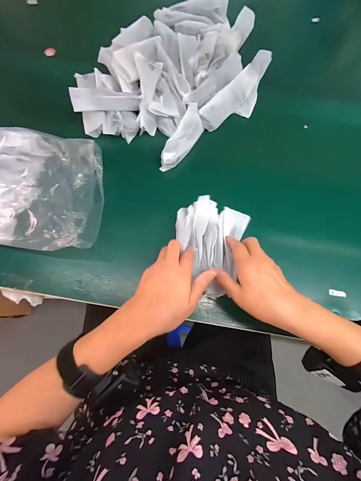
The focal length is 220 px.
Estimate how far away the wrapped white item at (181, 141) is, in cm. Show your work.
Edge pixels: (197, 107), (159, 170)
Real size ≈ 14.6 cm
Size in the image = √((197 − 159)² + (170 − 107)²) = 74 px
Depth = focal length × real size / size in the image = 220 × 14.6 / 74 = 43.4 cm
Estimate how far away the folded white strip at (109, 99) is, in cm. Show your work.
Edge pixels: (70, 99), (140, 102)
Real size ≈ 13.6 cm
Size in the image = √((140 − 70)² + (102 − 99)²) = 70 px
Depth = focal length × real size / size in the image = 220 × 13.6 / 70 = 42.7 cm
